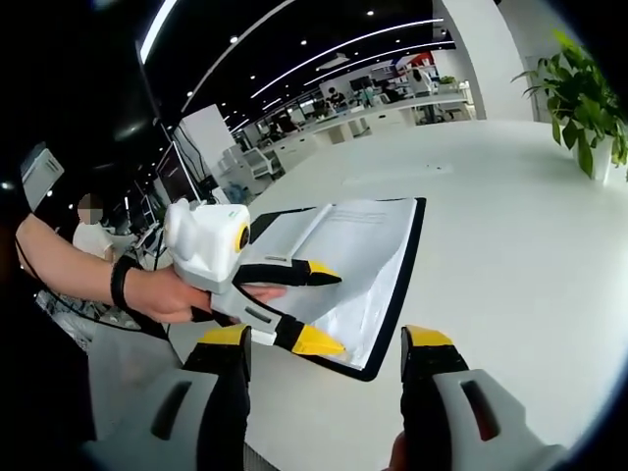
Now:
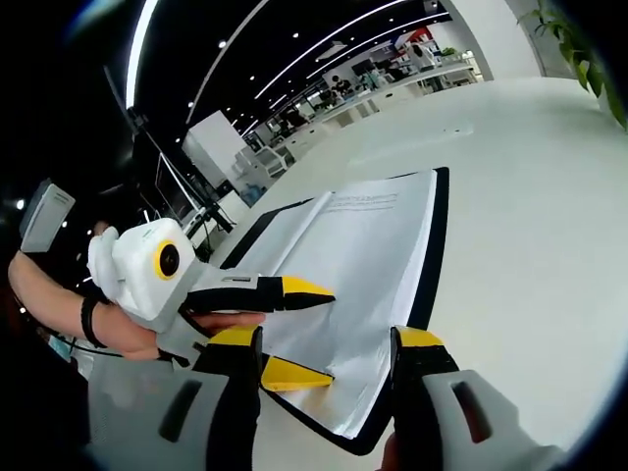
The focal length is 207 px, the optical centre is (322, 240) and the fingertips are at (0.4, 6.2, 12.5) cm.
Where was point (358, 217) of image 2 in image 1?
[355, 227]
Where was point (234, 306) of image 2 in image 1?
[271, 279]
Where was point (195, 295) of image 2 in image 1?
[246, 267]
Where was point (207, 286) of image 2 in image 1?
[255, 261]
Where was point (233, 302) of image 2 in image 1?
[272, 276]
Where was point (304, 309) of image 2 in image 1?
[319, 286]
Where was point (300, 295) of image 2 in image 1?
[321, 275]
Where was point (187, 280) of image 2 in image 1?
[242, 255]
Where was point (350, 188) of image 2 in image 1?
[348, 204]
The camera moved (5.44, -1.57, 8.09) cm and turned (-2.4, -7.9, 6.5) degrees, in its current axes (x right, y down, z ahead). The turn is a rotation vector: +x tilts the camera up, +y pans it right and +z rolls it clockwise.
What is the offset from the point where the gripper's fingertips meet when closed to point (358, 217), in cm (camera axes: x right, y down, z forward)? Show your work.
Match in image 1: (355, 227)
Lens distortion: small
With the camera's turn undone = (355, 227) rotated by (2.4, 7.9, -6.5) degrees = (383, 212)
Disparity in x = 383 - 358 = 25 px
Pixels from centre = 383 - 322 = 61 px
Depth = (focal length * move right - pixels from centre * move ahead) / disparity = (207 * 5.44 - 61 * 8.09) / 25 = (1126.08 - 493.49) / 25 = 632.59 / 25 = 25.3 cm
Right of the camera ≈ 4.6 cm
Down from the camera ≈ -2.8 cm
Offset = (right, down, depth) - fingertips = (4.6, -2.8, 25.3) - (0.4, 6.2, 12.5) = (4.2, -9.0, 12.8) cm
Would the fingertips close on that exact spot? no
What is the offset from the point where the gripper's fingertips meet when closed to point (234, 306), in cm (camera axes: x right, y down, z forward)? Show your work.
Match in image 1: (271, 279)
Lens distortion: too large to triangulate
Estimated depth ≈ 16.7 cm
Right of the camera ≈ -7.9 cm
Down from the camera ≈ 6.0 cm
Offset = (right, down, depth) - fingertips = (-7.9, 6.0, 16.7) - (0.4, 6.2, 12.5) = (-8.3, -0.2, 4.2) cm
Would the fingertips close on that exact spot? no
